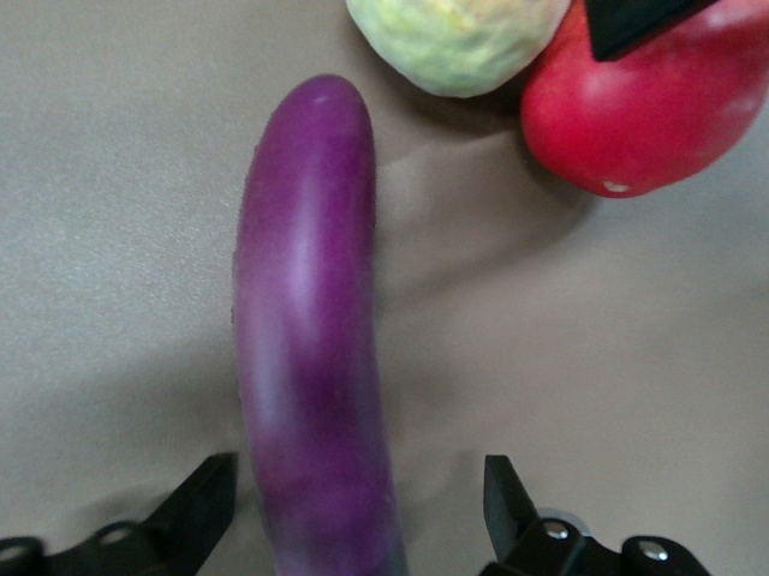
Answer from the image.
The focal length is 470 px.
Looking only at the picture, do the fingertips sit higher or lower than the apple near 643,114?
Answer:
Lower.
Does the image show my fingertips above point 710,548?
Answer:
Yes.
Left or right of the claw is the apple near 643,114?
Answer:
Right.
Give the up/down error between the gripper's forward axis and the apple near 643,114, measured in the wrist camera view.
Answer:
11.6 cm up.
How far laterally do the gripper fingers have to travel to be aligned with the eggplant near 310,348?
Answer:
0.9 cm to the left.
